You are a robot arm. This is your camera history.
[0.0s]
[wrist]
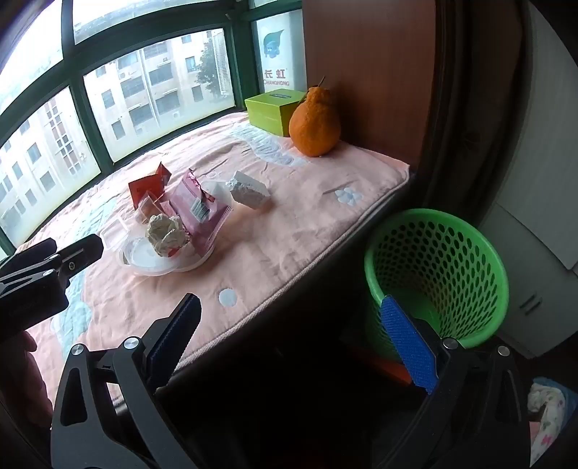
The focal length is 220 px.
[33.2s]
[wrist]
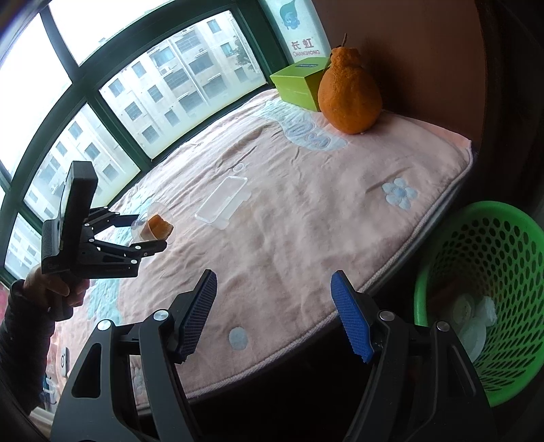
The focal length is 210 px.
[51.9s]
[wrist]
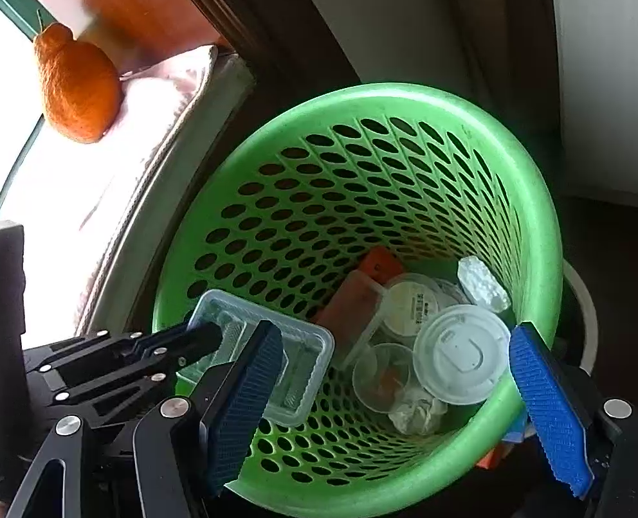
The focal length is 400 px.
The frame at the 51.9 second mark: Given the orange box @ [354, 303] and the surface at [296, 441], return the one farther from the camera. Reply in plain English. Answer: When the orange box @ [354, 303] and the surface at [296, 441] are compared by camera distance, the farther is the orange box @ [354, 303].
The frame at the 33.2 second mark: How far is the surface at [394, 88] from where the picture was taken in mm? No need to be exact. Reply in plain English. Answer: Relative to the camera, the surface at [394, 88] sits at a depth of 257 mm.
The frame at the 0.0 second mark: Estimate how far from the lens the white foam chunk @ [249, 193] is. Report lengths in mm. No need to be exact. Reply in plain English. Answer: The white foam chunk @ [249, 193] lies at roughly 316 mm from the camera.
